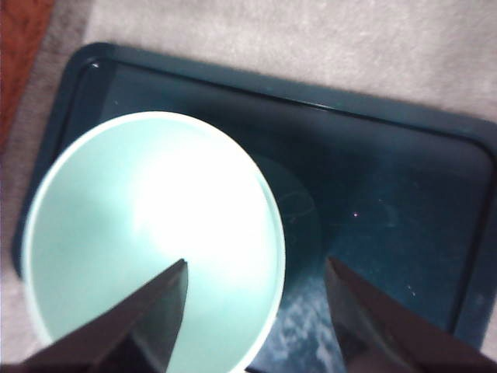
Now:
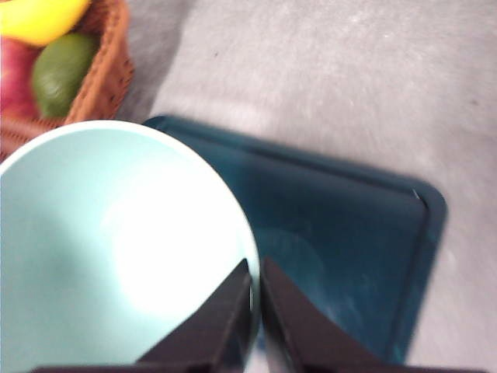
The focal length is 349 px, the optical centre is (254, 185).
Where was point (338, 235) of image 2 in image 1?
[351, 207]
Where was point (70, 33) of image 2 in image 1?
out of view
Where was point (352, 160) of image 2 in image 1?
[374, 92]
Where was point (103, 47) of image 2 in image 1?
out of view
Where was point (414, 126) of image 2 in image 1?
[471, 32]
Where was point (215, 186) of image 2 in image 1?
moved
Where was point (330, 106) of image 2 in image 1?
[338, 9]
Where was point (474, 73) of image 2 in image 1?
out of view
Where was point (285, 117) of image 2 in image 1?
[271, 32]
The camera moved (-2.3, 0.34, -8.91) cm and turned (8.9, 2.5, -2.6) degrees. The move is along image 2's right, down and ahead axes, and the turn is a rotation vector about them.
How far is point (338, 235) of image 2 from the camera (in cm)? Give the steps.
Match in image 1: (351, 207)
Lens distortion: small
Corrected for the turn = (351, 207) rotated by (-8.9, -2.5, 2.6) degrees = (334, 266)
Disparity in y = 266 - 235 = 31 px
Pixels from centre = 266 - 185 = 81 px
Depth = (focal length * move down - pixels from centre * move ahead) / disparity = (349 * 0.34 - 81 * (-8.91)) / 31 = (118.66 - (-721.71)) / 31 = 840.37 / 31 = 27.1 cm
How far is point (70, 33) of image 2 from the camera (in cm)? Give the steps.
Match in image 1: out of view, so can't triangulate
Depth by eye: about 29.9 cm
